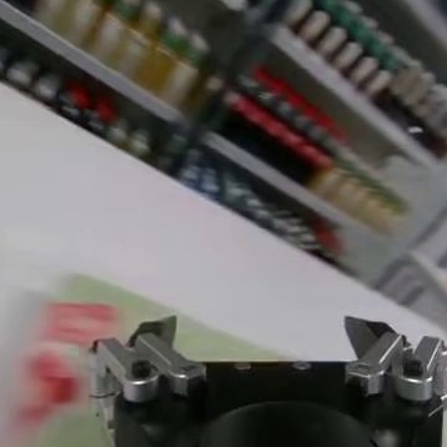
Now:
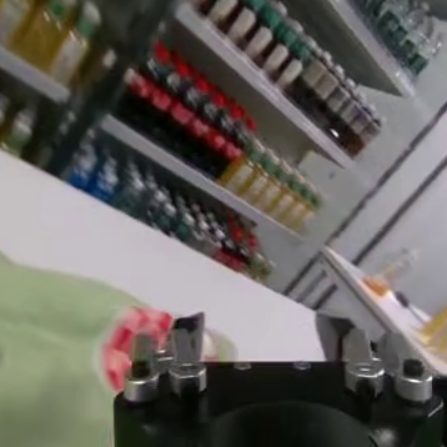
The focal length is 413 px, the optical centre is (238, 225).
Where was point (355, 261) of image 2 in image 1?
[443, 263]
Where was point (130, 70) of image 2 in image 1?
[230, 91]
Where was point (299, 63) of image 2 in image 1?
[385, 72]
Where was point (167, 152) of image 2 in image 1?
[261, 162]
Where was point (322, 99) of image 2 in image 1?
[409, 105]
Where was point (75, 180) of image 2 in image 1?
hidden
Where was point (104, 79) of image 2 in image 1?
[210, 101]
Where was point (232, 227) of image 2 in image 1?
[319, 230]
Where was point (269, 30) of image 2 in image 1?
[356, 44]
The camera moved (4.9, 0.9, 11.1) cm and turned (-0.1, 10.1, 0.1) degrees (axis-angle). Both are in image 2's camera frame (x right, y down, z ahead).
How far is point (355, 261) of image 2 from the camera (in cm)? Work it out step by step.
In image 1: (443, 263)
Lens distortion: small
With the camera's turn undone = (443, 263) rotated by (0.1, -10.1, -0.1) degrees = (359, 259)
Disparity in x = 359 - 355 = 4 px, too small to triangulate
Depth by eye ≈ 282.4 cm
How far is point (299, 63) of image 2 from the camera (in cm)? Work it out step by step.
In image 1: (385, 72)
Lens distortion: small
With the camera's turn undone = (385, 72) rotated by (0.1, -10.1, -0.1) degrees = (307, 78)
Disparity in y = 78 - 63 = 15 px
Pixels from centre = 78 - 225 = -147 px
Depth = (focal length · move down - pixels from centre · move ahead) / disparity = (413 · 0.9 - (-147) · 11.1) / 15 = (371.7 - (-1631.7)) / 15 = 2003.4 / 15 = 133.6 cm
